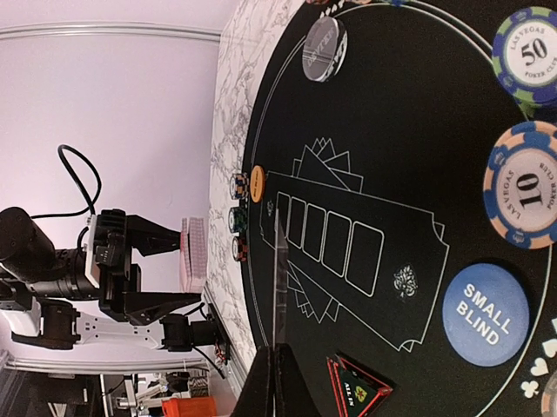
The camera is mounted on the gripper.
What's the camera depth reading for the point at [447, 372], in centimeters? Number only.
12.2
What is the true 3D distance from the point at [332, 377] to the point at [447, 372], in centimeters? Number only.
11.4
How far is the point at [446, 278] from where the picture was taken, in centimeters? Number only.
13.2
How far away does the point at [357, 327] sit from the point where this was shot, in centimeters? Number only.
19.8
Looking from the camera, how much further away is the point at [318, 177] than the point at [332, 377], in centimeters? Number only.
4.4
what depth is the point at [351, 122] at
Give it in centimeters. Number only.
21.1
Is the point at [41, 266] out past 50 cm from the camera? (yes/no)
no
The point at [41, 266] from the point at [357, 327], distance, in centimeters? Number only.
29.1
